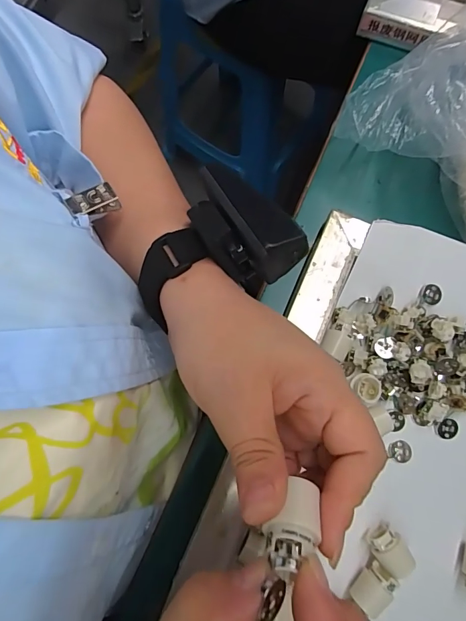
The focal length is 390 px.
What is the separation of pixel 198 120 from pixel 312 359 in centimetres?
102.4

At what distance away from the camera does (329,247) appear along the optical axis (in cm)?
29.3

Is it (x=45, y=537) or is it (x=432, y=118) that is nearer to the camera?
(x=45, y=537)

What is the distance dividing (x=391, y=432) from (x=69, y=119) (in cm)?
29.5

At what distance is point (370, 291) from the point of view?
29.0cm

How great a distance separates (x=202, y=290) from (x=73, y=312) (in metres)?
0.06

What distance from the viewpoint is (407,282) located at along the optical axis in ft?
0.94

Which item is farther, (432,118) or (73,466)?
(432,118)

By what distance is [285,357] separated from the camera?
0.16m

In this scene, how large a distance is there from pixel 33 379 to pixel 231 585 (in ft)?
0.33

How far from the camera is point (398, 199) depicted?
34.1cm

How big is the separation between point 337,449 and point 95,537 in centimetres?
12.0

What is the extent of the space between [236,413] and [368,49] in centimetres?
38.4

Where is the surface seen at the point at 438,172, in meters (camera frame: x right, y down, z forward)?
(0.165, -0.110, 0.310)

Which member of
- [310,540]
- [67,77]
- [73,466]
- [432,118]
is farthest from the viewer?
[432,118]

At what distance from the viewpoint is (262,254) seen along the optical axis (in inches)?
7.21

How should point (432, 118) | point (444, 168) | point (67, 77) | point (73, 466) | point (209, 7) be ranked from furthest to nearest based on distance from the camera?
point (209, 7) > point (444, 168) > point (432, 118) > point (67, 77) > point (73, 466)

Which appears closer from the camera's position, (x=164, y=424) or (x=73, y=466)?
(x=73, y=466)

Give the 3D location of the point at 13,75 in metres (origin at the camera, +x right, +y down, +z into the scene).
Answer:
(-0.112, -0.120, 0.197)

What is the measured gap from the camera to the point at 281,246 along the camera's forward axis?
0.604 feet

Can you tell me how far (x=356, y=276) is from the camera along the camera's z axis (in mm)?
290

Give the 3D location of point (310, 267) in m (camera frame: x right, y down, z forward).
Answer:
(0.058, -0.032, 0.289)

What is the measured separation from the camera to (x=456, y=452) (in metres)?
0.29
